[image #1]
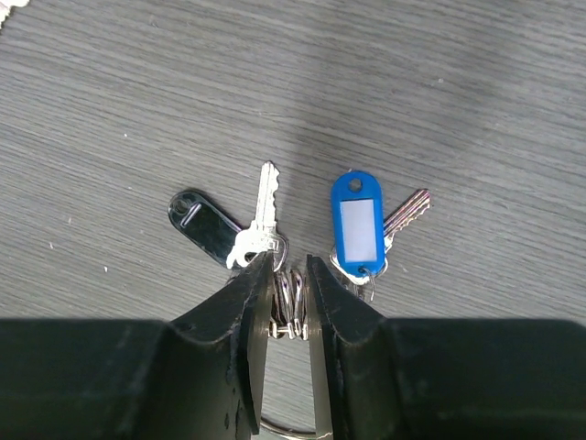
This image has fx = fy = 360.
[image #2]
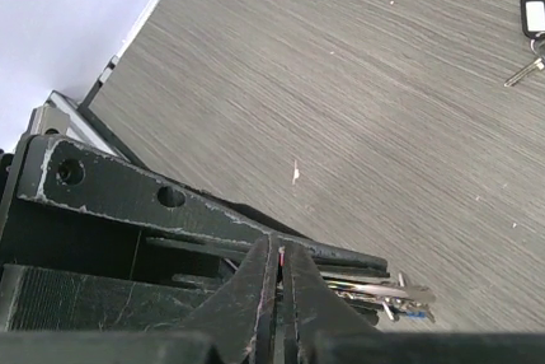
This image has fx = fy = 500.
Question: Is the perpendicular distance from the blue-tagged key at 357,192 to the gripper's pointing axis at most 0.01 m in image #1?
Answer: no

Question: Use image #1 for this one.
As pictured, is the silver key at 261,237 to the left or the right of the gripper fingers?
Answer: left

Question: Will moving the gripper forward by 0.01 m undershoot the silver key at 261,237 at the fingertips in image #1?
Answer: yes

